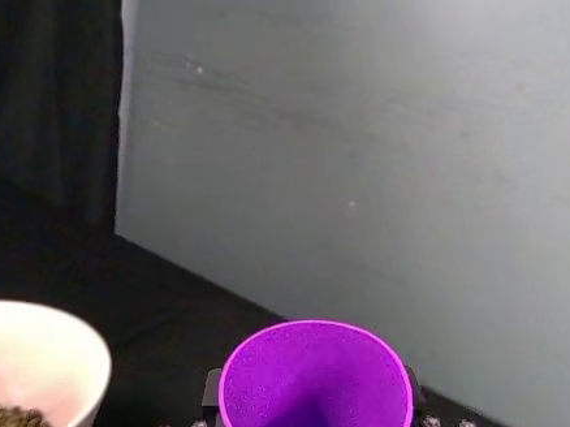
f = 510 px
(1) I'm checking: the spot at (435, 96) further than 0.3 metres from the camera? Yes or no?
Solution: Yes
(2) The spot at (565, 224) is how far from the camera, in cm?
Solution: The camera is 61.5 centimetres from the spot at (565, 224).
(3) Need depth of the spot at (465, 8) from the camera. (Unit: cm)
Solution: Maybe 62.8 centimetres.
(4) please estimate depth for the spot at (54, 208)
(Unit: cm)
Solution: Depth: 63.7 centimetres.
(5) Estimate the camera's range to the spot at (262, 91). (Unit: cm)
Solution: The spot at (262, 91) sits about 79.8 centimetres away.
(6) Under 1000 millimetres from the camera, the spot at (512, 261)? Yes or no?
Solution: Yes
